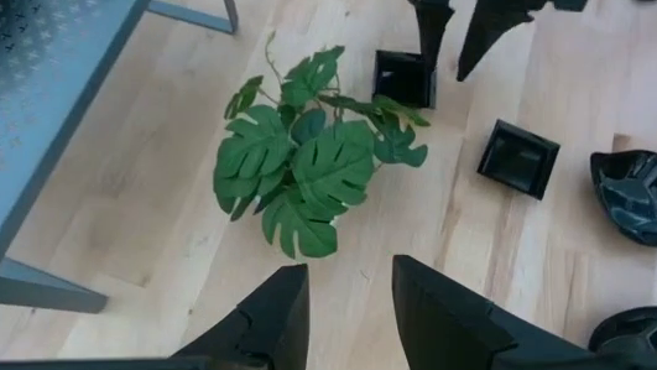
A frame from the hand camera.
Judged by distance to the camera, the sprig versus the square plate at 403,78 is closer.
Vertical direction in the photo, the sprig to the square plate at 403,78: up.
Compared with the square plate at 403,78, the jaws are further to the left in the image.
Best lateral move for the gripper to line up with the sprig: left.
